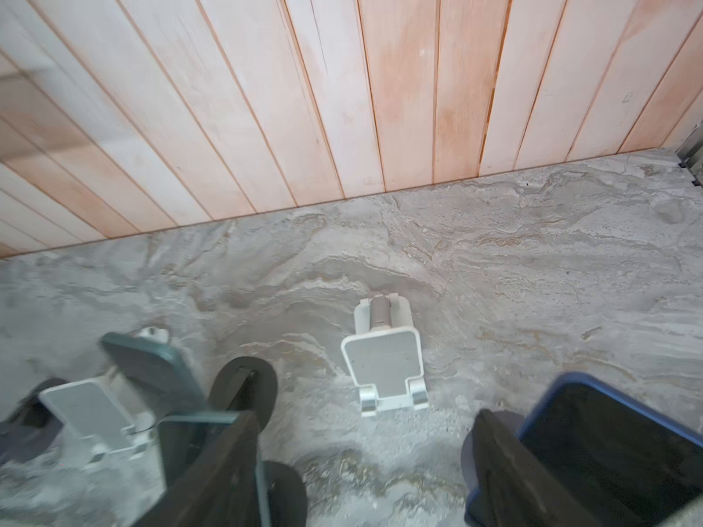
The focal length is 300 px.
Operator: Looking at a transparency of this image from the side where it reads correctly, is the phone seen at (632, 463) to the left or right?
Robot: right
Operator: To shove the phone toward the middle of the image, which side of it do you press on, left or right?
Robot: right
